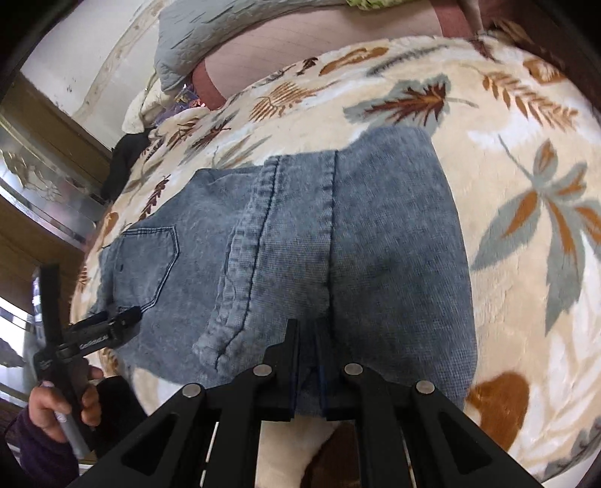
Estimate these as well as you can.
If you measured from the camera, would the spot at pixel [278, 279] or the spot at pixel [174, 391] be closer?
spot at pixel [278, 279]
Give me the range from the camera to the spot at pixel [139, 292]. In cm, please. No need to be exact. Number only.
22
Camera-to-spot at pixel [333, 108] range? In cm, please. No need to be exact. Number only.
23
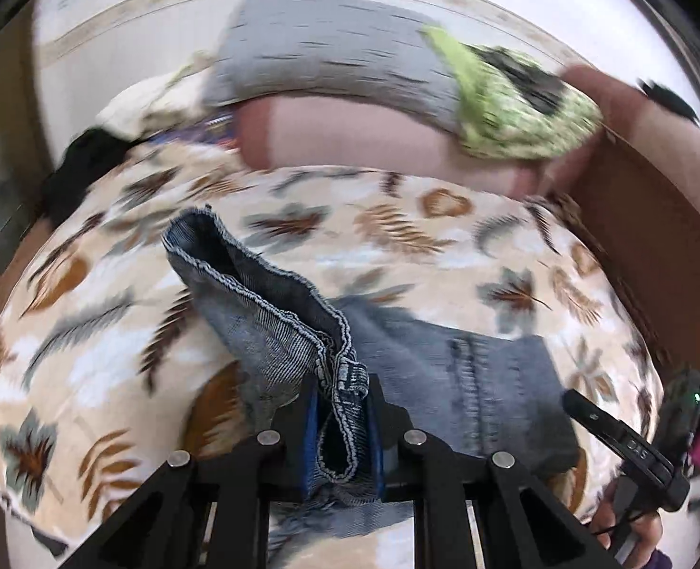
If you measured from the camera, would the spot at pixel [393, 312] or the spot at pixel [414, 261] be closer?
spot at pixel [393, 312]
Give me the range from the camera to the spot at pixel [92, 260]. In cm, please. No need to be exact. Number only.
33
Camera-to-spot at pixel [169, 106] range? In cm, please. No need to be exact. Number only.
49
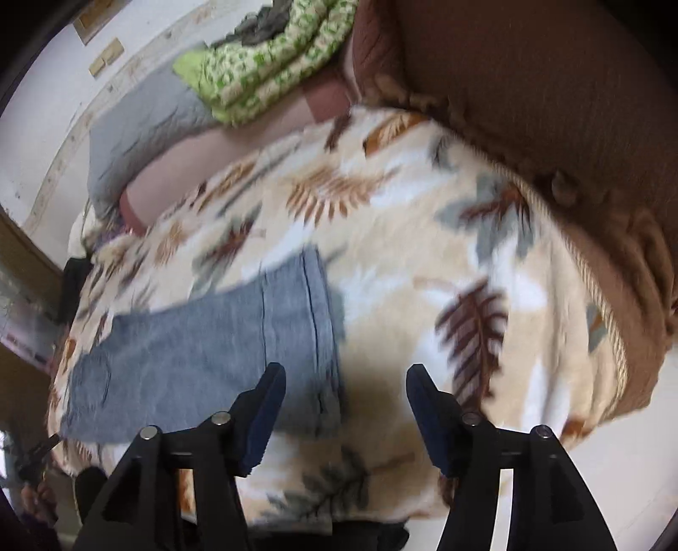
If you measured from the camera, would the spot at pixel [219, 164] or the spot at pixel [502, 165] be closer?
spot at pixel [502, 165]
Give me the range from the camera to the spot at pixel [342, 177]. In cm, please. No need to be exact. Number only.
35
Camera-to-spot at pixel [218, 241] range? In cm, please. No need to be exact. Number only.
38
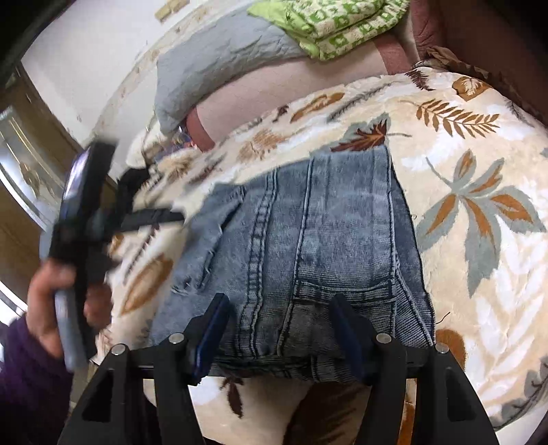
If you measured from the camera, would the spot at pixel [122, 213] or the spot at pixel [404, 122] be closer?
spot at pixel [122, 213]
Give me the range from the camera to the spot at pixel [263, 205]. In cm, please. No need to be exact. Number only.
17
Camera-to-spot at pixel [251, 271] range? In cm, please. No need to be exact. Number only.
15
